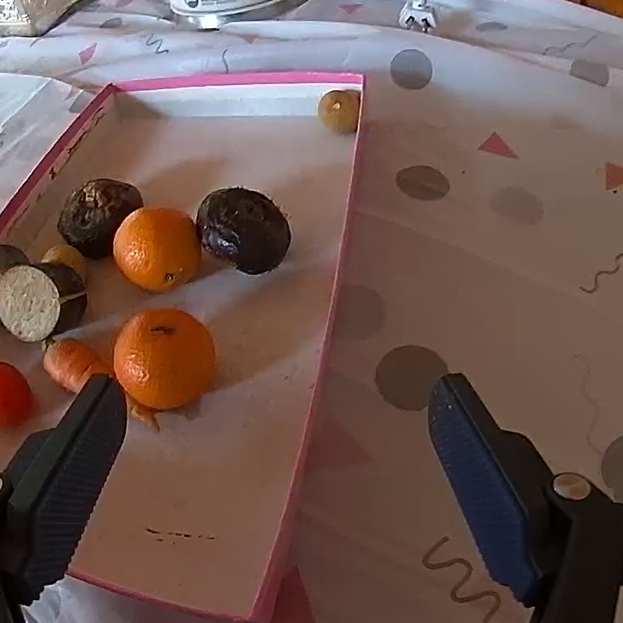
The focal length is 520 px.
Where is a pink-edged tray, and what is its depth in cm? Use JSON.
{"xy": [190, 524], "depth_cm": 16.5}
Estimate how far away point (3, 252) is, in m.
0.235
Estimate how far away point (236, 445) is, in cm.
18.6
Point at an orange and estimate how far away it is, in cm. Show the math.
Position in the image: (161, 352)
Edge pixels: (164, 308), (164, 410)
Size in the image = 410 − 308 = 102 px
True size ≈ 3.8 cm
Depth = focal length × true size / size in the image = 520 × 3.8 / 102 = 19.4 cm
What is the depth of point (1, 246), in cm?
24.2
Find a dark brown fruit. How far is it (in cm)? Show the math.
Position in the image: (242, 225)
Edge pixels: (201, 204), (287, 252)
Size in the image = √((287 − 201)² + (252 − 204)²) = 98 px
True size ≈ 4.4 cm
Depth = focal length × true size / size in the image = 520 × 4.4 / 98 = 23.3 cm
